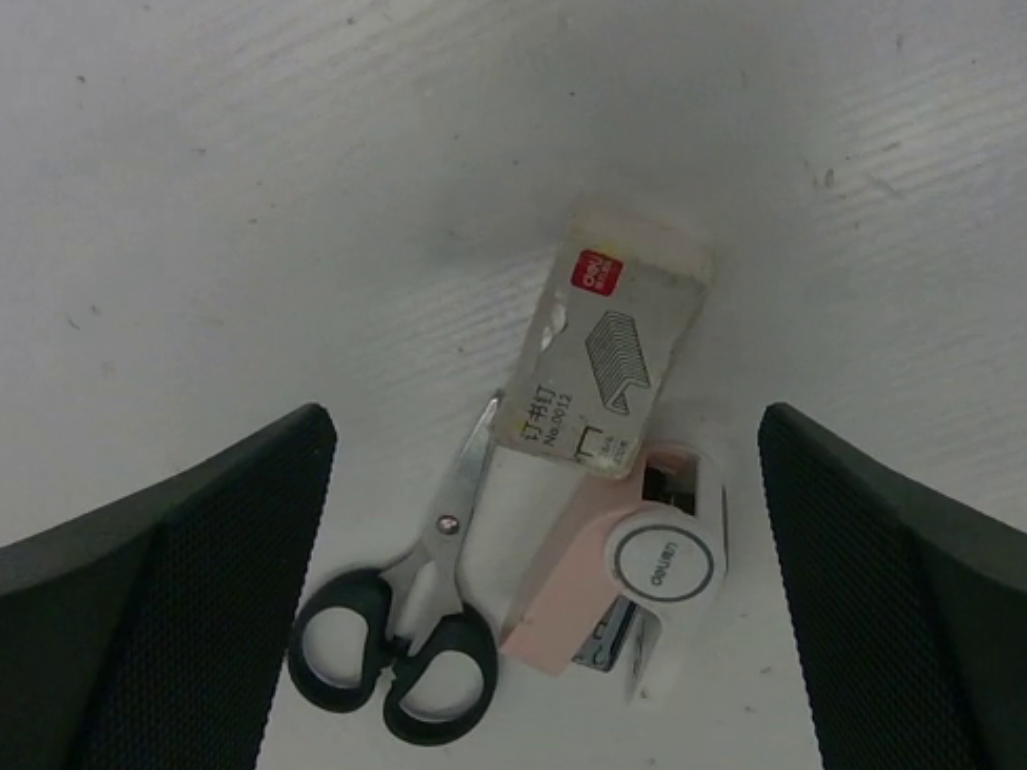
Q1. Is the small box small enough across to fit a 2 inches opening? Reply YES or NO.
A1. YES.

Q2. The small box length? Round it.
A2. 2 inches.

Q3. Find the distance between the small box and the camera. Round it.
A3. 6 inches.

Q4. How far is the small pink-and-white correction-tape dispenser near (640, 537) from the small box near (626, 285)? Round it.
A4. 2 inches.

